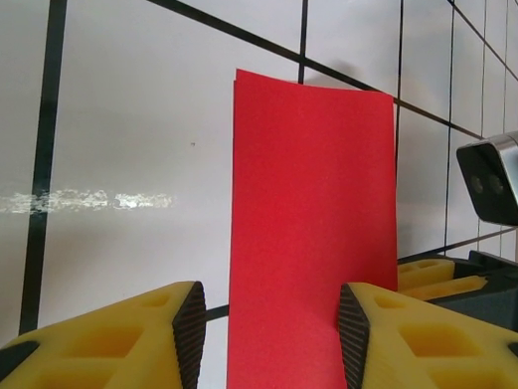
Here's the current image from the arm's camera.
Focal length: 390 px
Which way is the red paper sheet seen at x=315, y=223 from the gripper, left or right?
Right.
Along the approach direction, how far must the gripper still advance to reach the red paper sheet seen at x=315, y=223?
68 millimetres.
